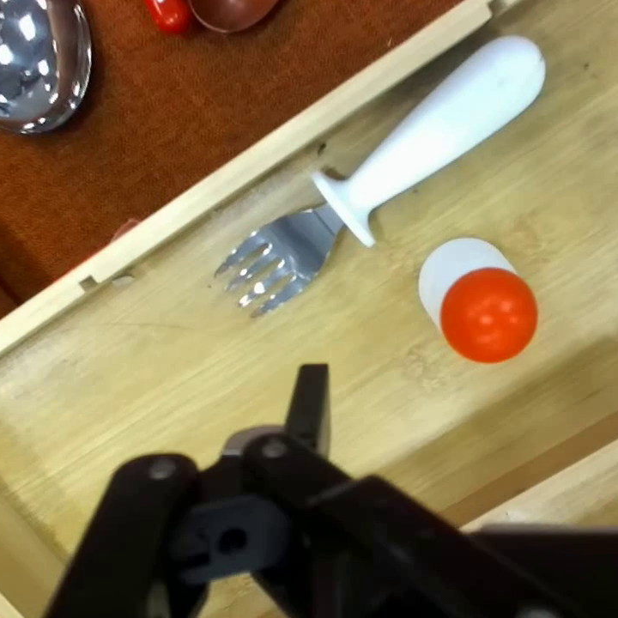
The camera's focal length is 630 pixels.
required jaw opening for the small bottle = 0.028m
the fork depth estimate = 0.203m
